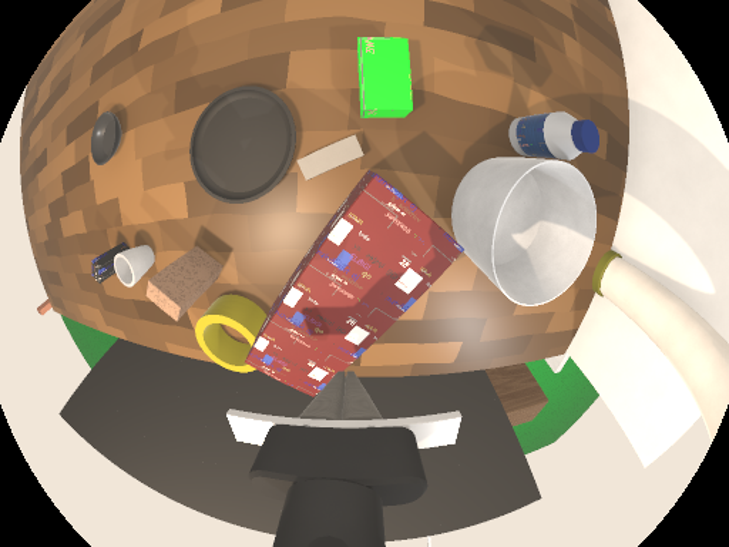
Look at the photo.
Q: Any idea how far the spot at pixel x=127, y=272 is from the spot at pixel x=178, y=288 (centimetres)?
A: Approximately 16 centimetres
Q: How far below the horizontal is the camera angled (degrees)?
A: Approximately 64 degrees
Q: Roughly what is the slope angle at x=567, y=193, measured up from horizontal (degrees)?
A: Approximately 89 degrees
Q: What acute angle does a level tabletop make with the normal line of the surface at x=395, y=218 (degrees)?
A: Approximately 90 degrees
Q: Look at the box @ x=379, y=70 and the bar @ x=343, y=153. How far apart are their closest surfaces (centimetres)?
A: Approximately 2 centimetres
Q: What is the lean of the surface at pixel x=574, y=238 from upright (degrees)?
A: Approximately 0 degrees
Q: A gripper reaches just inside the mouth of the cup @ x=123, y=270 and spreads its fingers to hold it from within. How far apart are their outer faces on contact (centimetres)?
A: Approximately 4 centimetres
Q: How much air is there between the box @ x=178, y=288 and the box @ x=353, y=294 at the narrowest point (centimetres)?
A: Approximately 8 centimetres
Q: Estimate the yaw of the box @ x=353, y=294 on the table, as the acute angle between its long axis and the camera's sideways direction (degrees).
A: Approximately 52 degrees
